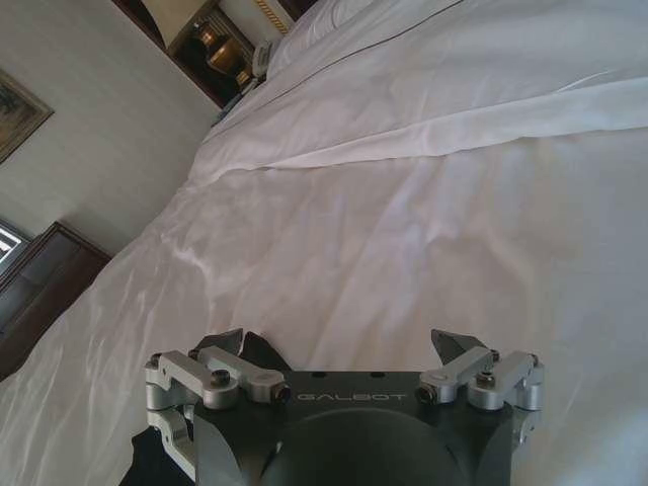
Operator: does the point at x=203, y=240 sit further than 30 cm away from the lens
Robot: yes
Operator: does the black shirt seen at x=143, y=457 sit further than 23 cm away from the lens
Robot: yes
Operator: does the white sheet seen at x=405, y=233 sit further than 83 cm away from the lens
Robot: no
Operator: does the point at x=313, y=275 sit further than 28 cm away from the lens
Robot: yes
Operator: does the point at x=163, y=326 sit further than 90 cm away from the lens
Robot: no
